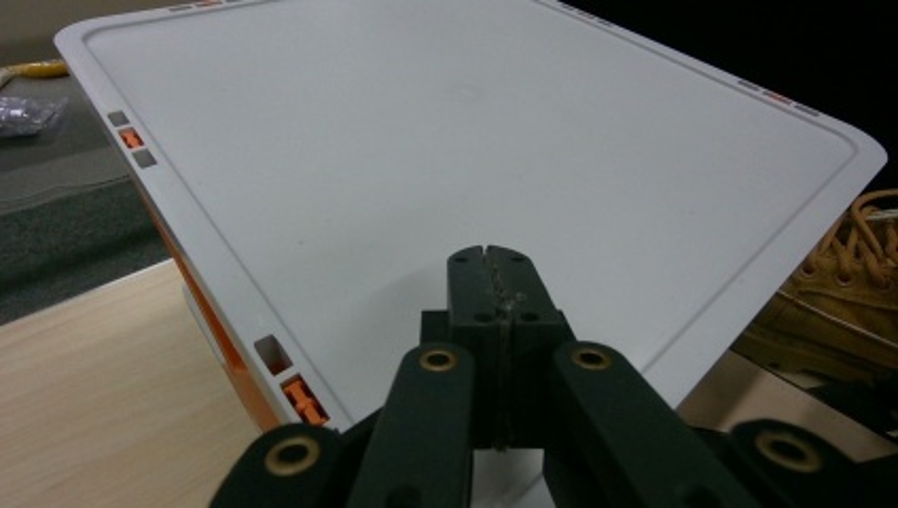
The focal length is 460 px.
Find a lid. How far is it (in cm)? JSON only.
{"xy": [477, 159], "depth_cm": 15.7}
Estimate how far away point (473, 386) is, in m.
0.06
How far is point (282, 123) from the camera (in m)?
0.16
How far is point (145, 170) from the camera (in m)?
0.13
